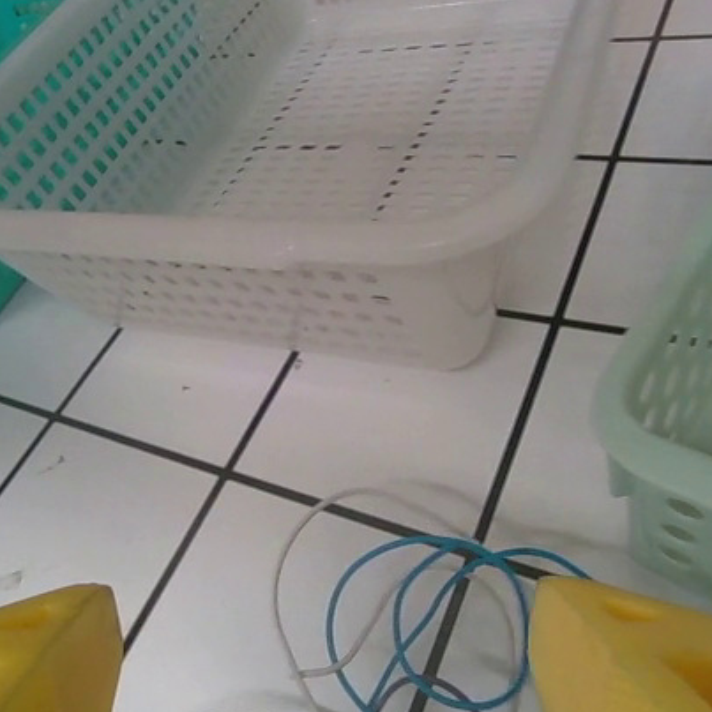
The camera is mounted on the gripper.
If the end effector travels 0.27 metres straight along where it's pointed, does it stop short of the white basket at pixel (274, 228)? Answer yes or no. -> no
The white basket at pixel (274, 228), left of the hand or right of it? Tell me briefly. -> Hmm, left.
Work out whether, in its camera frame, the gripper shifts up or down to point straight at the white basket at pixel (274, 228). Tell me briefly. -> Needs to go up.
